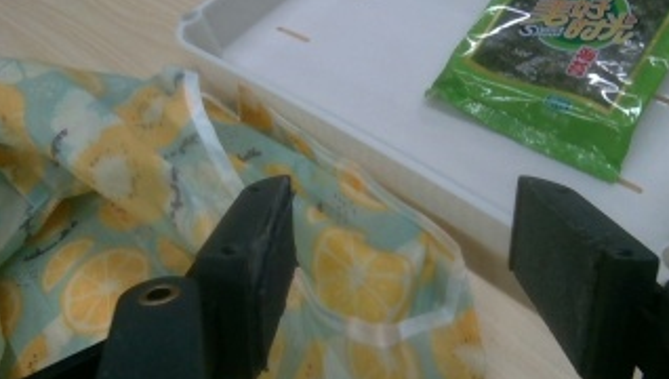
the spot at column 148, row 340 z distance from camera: 5.9 cm
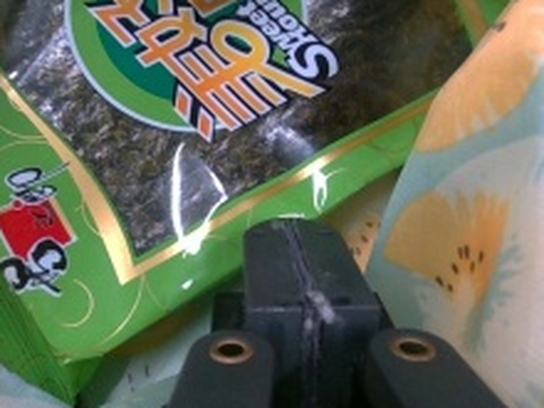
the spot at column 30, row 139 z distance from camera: 10.8 cm
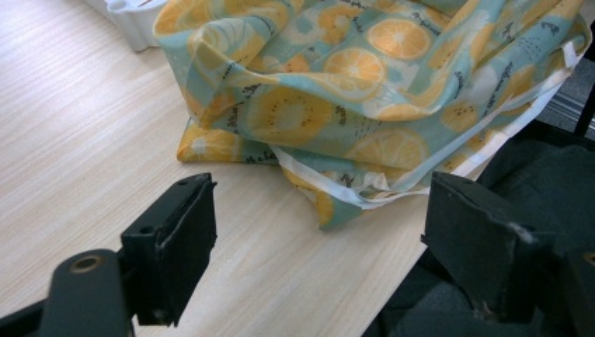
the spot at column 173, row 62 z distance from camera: 12.3 cm
